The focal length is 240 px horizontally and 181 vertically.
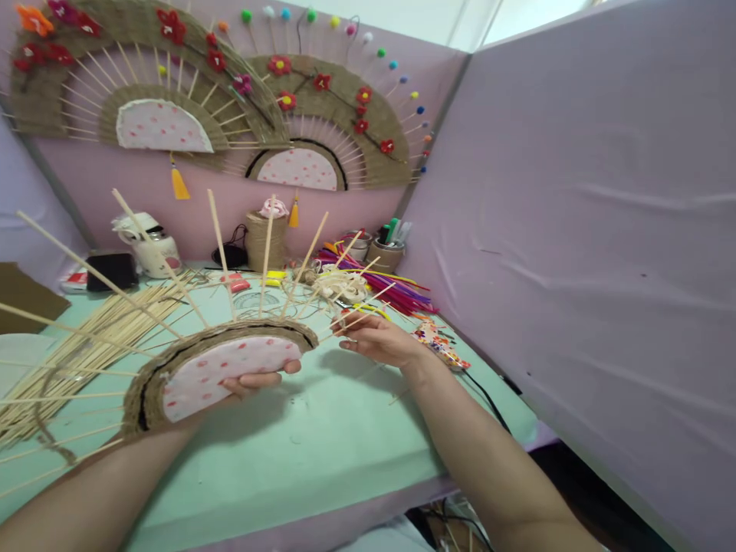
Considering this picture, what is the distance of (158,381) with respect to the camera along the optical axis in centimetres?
17.0

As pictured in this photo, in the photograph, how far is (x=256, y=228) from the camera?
0.502 meters

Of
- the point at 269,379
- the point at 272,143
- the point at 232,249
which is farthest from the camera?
the point at 232,249

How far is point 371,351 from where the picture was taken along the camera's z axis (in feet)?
1.213

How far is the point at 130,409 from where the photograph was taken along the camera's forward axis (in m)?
0.167

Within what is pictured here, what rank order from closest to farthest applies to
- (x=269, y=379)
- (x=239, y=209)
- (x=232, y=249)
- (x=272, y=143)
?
(x=269, y=379), (x=272, y=143), (x=239, y=209), (x=232, y=249)

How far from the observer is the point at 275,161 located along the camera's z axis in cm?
46.3

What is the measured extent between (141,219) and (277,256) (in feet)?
1.019

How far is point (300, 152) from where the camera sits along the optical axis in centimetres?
46.9

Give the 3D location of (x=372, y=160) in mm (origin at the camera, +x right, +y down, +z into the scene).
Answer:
(7, -338, 547)

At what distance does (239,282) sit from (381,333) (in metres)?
0.378

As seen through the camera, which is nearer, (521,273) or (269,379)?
(269,379)

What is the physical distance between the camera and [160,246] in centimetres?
43.0

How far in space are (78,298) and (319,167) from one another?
0.608 m

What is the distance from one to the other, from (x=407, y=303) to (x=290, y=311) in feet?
0.875

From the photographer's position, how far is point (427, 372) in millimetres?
353

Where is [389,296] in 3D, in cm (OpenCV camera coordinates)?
(4.8, 6.5, 60.9)

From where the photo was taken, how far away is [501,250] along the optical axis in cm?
48.1

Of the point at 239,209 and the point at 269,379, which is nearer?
the point at 269,379

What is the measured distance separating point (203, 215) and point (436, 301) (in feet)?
1.961

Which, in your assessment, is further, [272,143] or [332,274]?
[332,274]

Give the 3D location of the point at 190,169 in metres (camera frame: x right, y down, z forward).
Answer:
(-0.355, -0.287, 0.422)

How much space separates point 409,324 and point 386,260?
24.2 cm
